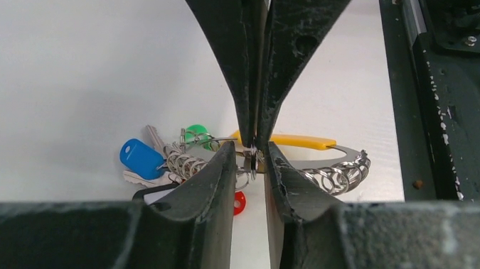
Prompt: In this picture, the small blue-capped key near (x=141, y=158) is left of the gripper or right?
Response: Left

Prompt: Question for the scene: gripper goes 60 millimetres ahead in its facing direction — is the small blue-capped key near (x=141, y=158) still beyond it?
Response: No

